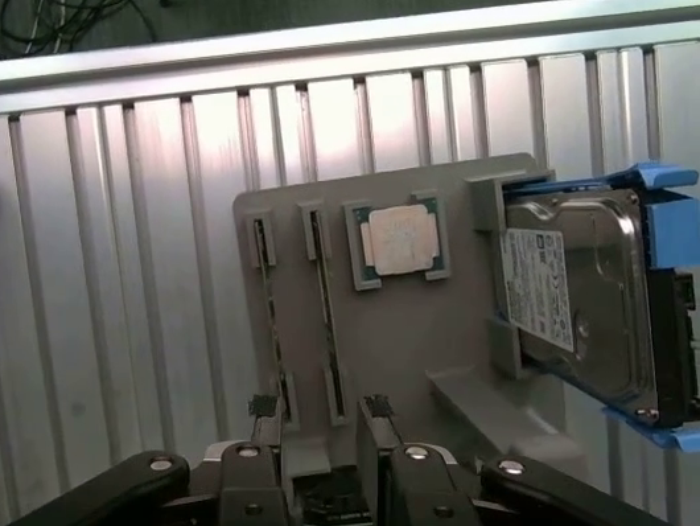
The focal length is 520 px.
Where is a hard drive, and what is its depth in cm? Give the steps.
Location: (601, 319)
Edges: (589, 189), (610, 406)
Span in pixels = √((610 − 589)² + (406 − 189)²) = 218 px
Actual span ≈ 10.1 cm
Depth = focal length × actual span ÷ span in pixels = 520 × 10.1 ÷ 218 = 24.1 cm
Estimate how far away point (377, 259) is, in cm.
34.0
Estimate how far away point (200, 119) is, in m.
0.357
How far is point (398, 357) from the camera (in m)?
0.357
